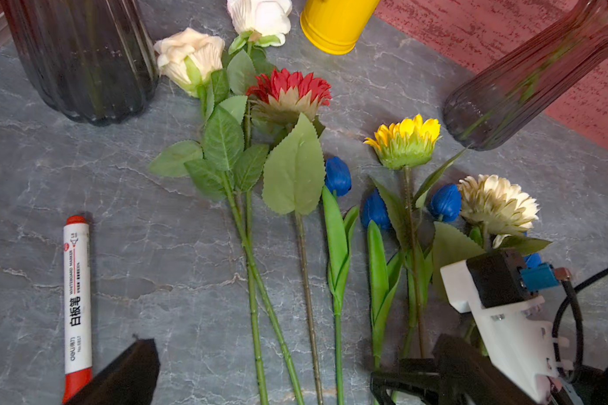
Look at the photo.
Does nudging the marker at (75, 232) on its left side, as the camera sees it, move it farther or closer, relative to the stem at (299, 219)?

closer

Which side of the image centre is crowded by the marker at (75, 232), right or left?

left

